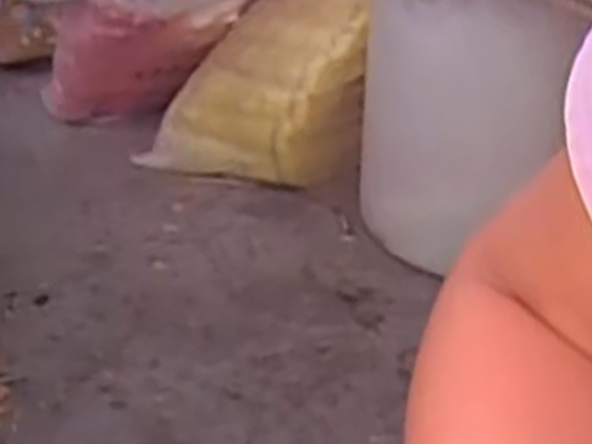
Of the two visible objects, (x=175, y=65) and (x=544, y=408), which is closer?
(x=544, y=408)

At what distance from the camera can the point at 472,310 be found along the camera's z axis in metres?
0.39

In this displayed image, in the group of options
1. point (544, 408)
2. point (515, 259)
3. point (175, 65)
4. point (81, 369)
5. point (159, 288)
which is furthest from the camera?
point (175, 65)

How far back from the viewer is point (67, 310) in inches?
53.96

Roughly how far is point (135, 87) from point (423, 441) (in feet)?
4.26

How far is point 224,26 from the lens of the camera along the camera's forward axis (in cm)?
155.8

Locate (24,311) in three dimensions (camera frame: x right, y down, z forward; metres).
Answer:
(-0.316, 0.105, 1.356)

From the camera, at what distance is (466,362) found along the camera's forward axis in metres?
0.38

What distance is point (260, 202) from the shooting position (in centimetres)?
154.8

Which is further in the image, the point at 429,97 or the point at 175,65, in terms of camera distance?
the point at 175,65

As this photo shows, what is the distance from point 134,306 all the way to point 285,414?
0.796 ft

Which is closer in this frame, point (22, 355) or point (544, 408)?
point (544, 408)

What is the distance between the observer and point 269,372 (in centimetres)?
130.2

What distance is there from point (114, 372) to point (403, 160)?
0.42 meters

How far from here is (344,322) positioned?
54.58 inches

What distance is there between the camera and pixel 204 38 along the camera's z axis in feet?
5.15

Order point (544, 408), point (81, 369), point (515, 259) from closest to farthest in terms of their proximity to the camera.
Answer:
point (544, 408)
point (515, 259)
point (81, 369)

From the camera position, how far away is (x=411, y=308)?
142.3 cm

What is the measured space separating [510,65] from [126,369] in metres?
0.53

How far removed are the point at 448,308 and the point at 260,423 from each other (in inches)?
34.64

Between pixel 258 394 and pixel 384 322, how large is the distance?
0.20 m

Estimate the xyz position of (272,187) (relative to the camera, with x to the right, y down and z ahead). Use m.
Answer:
(-0.031, -0.045, 1.551)

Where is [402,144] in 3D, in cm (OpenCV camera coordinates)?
(12.3, -8.9, 136.6)
